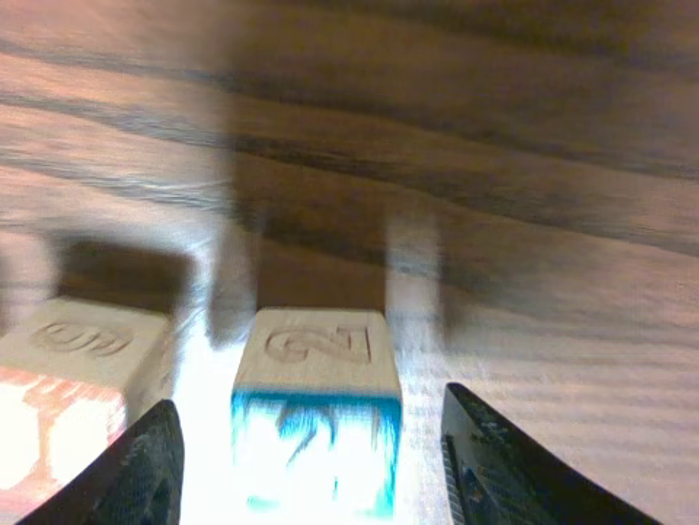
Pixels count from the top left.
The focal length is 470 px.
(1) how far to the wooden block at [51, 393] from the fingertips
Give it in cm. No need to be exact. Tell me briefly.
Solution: 5 centimetres.
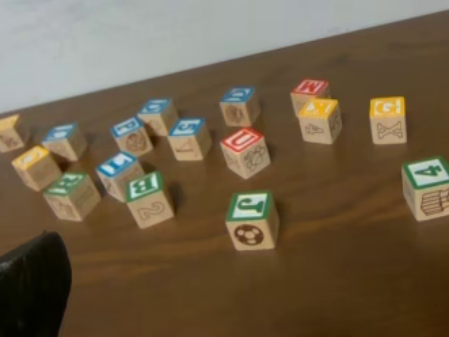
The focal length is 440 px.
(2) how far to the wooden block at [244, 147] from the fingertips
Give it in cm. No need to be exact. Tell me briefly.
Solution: 29 centimetres.
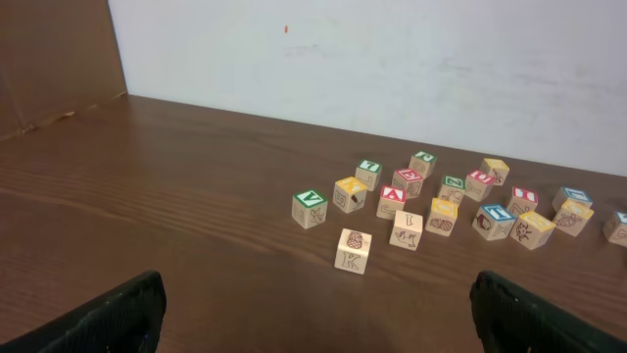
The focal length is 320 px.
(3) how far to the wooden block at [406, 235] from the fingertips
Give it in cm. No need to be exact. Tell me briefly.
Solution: 27 centimetres.
